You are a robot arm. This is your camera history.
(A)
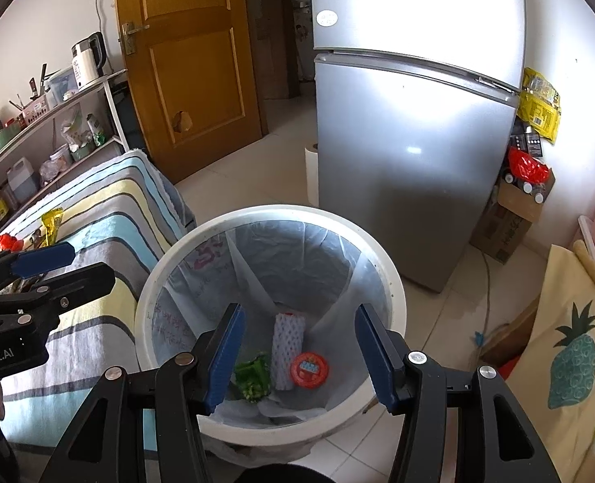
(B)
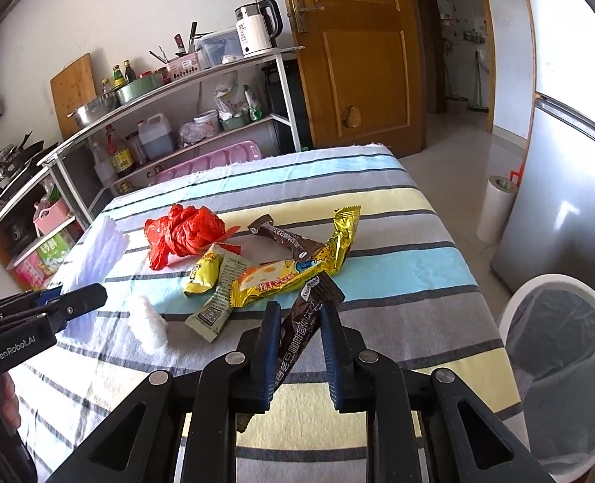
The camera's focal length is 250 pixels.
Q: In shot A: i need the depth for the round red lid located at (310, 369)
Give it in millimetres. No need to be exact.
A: 294 millimeters.
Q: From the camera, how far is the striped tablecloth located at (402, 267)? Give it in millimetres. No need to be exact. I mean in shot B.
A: 193 millimeters.
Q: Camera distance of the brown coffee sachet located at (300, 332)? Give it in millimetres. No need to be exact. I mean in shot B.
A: 110 millimeters.
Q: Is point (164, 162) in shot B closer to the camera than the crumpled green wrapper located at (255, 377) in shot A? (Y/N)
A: N.
